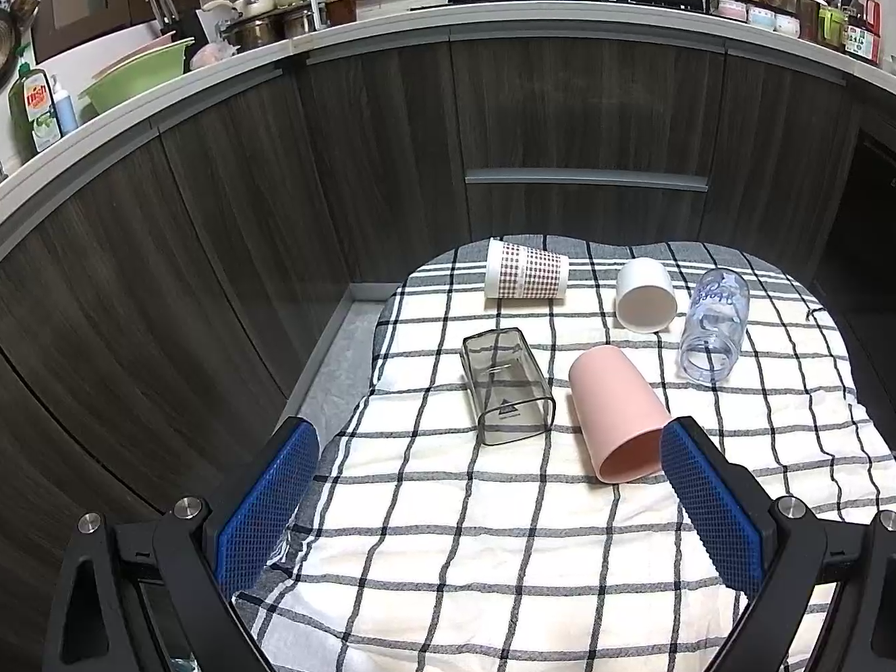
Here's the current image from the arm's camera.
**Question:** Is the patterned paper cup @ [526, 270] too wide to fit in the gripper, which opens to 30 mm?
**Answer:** Yes

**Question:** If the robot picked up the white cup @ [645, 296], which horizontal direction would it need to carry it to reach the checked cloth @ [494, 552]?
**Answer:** Left

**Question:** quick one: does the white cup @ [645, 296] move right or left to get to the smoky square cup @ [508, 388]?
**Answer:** Left

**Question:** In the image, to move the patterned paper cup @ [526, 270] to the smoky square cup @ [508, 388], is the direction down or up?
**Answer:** Down

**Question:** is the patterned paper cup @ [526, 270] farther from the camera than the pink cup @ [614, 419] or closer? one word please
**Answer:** Farther

